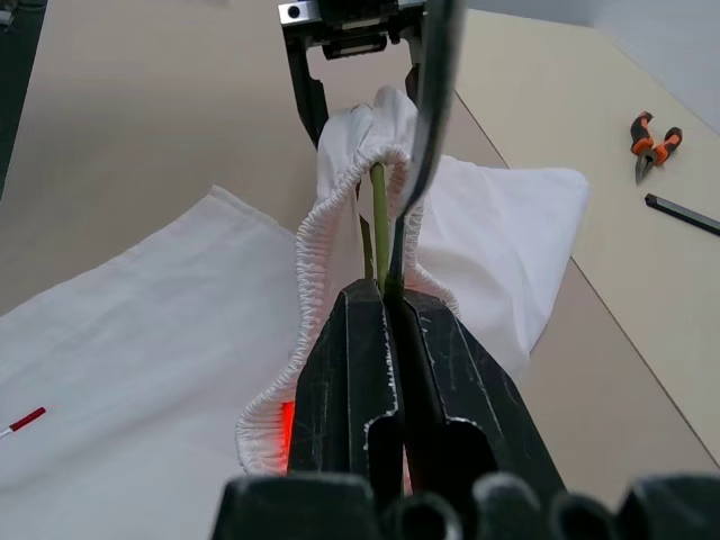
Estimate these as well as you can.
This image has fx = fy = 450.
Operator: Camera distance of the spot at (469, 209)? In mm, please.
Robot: About 329 mm.
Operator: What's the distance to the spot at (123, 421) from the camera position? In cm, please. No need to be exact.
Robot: About 22 cm.
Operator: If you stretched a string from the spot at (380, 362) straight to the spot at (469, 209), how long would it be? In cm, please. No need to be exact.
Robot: About 28 cm.
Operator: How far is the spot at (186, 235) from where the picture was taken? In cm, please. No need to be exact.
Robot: About 29 cm.
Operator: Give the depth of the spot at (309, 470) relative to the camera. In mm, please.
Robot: About 57 mm.
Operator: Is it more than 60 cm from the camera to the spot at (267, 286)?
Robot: No.
